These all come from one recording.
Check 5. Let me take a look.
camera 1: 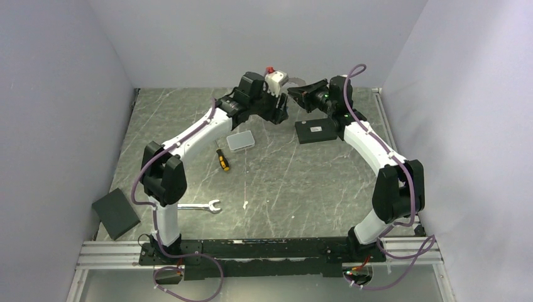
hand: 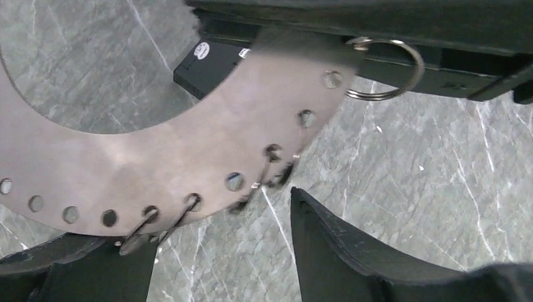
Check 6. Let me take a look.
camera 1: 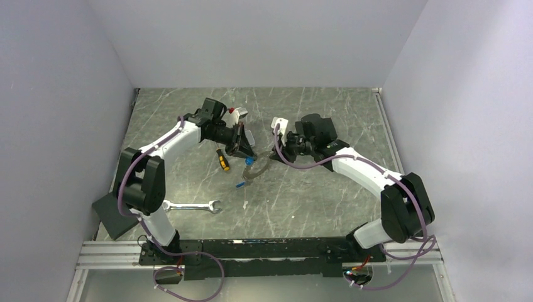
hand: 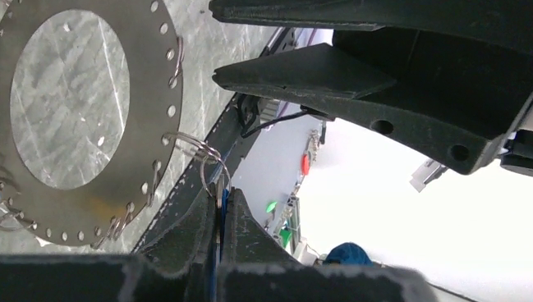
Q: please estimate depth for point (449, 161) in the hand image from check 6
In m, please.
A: 0.159 meters
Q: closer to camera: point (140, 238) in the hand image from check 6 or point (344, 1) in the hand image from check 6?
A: point (344, 1) in the hand image from check 6
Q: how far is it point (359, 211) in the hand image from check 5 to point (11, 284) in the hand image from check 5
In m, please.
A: 0.374 meters
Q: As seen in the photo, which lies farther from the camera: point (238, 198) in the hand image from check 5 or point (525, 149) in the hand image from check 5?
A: point (525, 149) in the hand image from check 5
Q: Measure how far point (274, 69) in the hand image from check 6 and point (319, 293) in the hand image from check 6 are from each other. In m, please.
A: 0.147 meters
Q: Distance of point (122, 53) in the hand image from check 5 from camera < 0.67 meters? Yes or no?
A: yes
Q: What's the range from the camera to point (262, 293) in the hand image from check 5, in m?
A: 0.351 meters
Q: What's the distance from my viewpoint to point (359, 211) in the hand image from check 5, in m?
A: 0.393 meters
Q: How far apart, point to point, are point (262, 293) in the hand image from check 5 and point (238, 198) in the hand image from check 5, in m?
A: 0.297 meters
